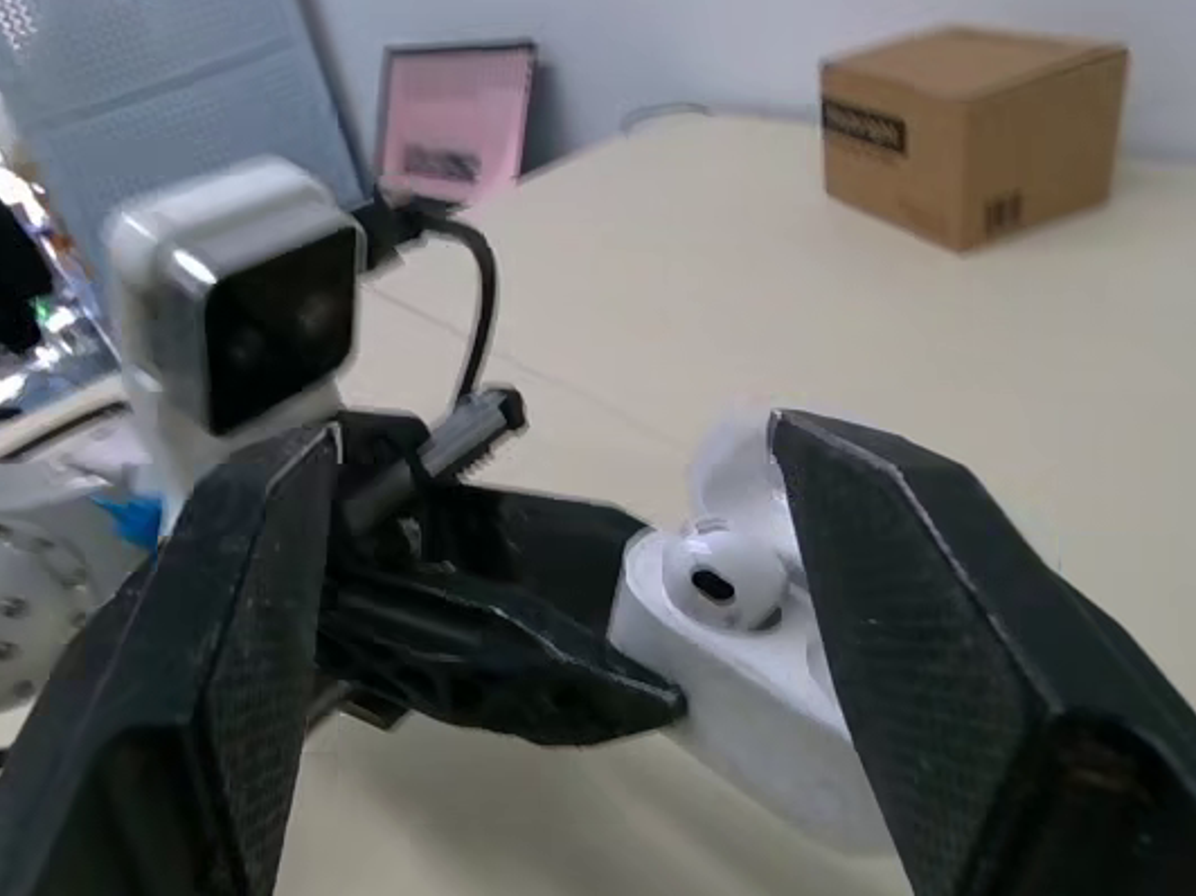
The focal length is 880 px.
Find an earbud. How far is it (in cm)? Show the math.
Pixel: (724, 579)
Opposite edges: (666, 549), (779, 606)
Size in the image = sqrt((779 - 666)**2 + (606 - 549)**2) = 127 px
Real size ~ 1.8 cm
Distance from the camera = focal length * real size / size in the image = 880 * 1.8 / 127 = 12.5 cm
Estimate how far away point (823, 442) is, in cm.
9.1
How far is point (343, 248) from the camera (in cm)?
19.1
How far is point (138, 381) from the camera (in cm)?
19.7
